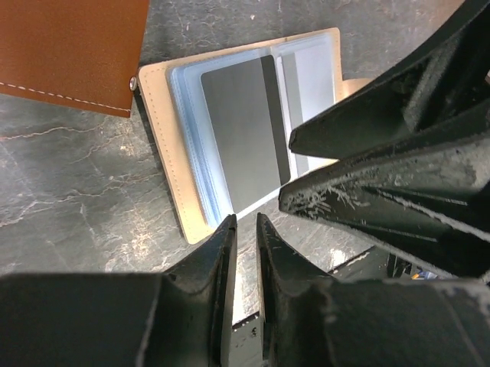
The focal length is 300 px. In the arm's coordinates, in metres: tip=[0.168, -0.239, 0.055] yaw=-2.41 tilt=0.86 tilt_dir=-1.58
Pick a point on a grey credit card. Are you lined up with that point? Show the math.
Grey credit card: at (238, 138)
Where the gripper would land if it went straight down: (202, 202)
Gap right in the picture ≈ 0.023 m
Gap up in the picture ≈ 0.038 m
Picture right, in the arm's axes = (cos(yaw), sin(yaw)) = (cos(-2.41), sin(-2.41)) = (-0.744, -0.668)
Picture up, in the arm's axes = (-sin(yaw), cos(yaw)) = (0.668, -0.744)
Move = gap right × picture right + gap up × picture up = 0.023 × (-0.744, -0.668) + 0.038 × (0.668, -0.744) = (0.008, -0.044) m
New position = tip + move = (0.168, -0.239) + (0.008, -0.044) = (0.176, -0.283) m
Distance to move = √(0.008² + (-0.044)²) = 0.045 m
Lined up (within 0.02 m)? 0.045 ≥ 0.02, so no
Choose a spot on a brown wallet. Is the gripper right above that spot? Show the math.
Brown wallet: at (70, 46)
Where the gripper would land if it went straight down: (202, 202)
Gap right in the picture ≈ -0.062 m
Gap up in the picture ≈ 0.080 m
Picture right, in the arm's axes = (cos(yaw), sin(yaw)) = (cos(-2.41), sin(-2.41)) = (-0.744, -0.668)
Picture up, in the arm's axes = (-sin(yaw), cos(yaw)) = (0.668, -0.744)
Move = gap right × picture right + gap up × picture up = -0.062 × (-0.744, -0.668) + 0.080 × (0.668, -0.744) = (0.100, -0.018) m
New position = tip + move = (0.168, -0.239) + (0.100, -0.018) = (0.268, -0.257) m
Distance to move = √(0.100² + (-0.018)²) = 0.102 m
Lined up (within 0.02 m)? 0.102 ≥ 0.02, so no
